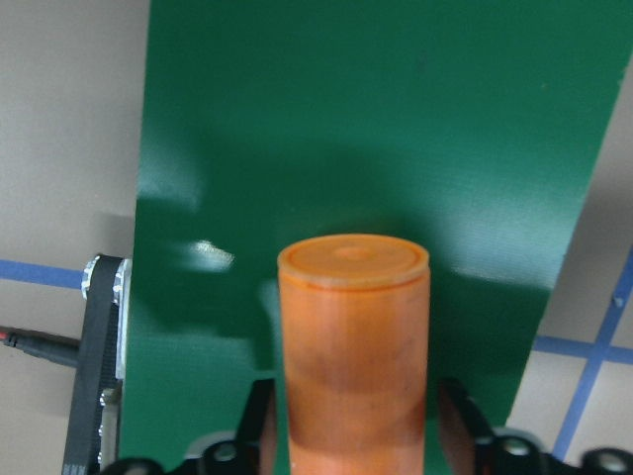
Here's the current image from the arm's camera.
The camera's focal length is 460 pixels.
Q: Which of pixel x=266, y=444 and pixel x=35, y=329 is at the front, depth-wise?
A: pixel x=266, y=444
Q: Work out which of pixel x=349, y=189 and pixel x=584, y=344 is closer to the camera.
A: pixel x=349, y=189
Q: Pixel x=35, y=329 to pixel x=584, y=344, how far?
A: 301 millimeters
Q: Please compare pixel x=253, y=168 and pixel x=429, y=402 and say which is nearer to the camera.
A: pixel x=253, y=168
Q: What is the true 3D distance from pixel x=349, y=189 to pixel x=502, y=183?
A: 51 millimeters
